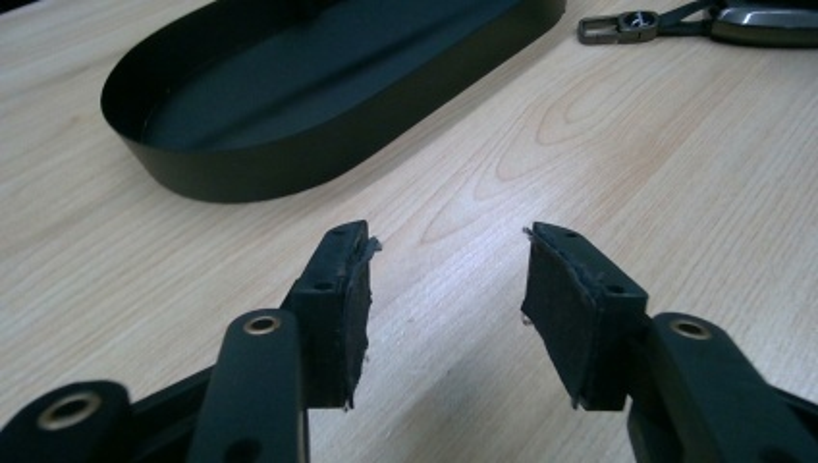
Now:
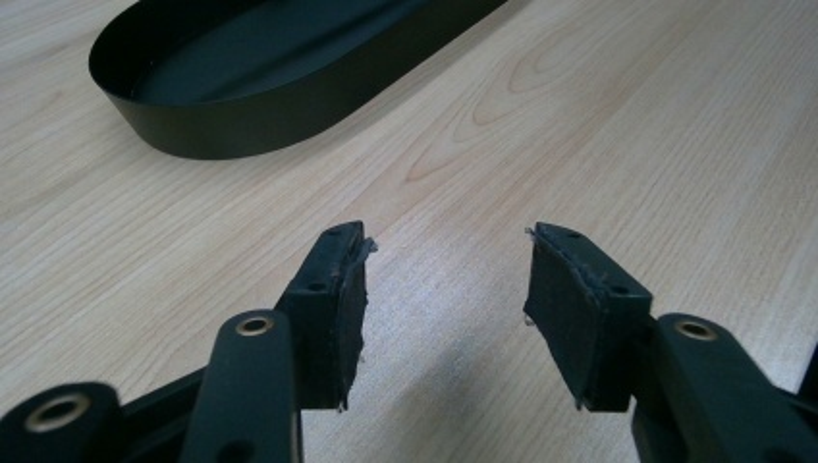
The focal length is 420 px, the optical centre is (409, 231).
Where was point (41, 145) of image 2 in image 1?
[51, 175]
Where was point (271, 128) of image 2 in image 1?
[281, 175]
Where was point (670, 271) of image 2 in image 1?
hidden
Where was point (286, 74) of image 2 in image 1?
[302, 110]
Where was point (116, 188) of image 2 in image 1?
[120, 228]
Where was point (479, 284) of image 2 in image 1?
[495, 373]
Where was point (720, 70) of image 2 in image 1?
[773, 130]
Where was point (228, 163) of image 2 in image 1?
[235, 207]
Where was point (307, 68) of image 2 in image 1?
[325, 105]
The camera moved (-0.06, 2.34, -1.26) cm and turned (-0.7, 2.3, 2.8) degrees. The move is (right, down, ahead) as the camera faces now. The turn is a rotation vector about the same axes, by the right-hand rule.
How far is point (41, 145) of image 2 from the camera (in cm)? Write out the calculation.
Same point in image 1: (51, 175)
Lens distortion: small
With the camera's turn undone = (51, 175) rotated by (0.7, -2.3, -2.8) degrees = (18, 186)
Parallax in y = 186 - 145 = 41 px
Pixels from centre = 186 - 231 = -45 px
Depth = (focal length × move down - pixels from centre × move ahead) / parallax = (420 × 2.34 - (-45) × (-1.26)) / 41 = (982.8 - 56.7) / 41 = 926.1 / 41 = 22.6 cm
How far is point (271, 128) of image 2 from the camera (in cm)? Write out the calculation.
Same point in image 1: (281, 175)
Lens distortion: small
With the camera's turn undone = (281, 175) rotated by (0.7, -2.3, -2.8) degrees = (259, 176)
Parallax in y = 176 - 128 = 48 px
Pixels from centre = 176 - 231 = -55 px
Depth = (focal length × move down - pixels from centre × move ahead) / parallax = (420 × 2.34 - (-55) × (-1.26)) / 48 = (982.8 - 69.3) / 48 = 913.5 / 48 = 19.0 cm
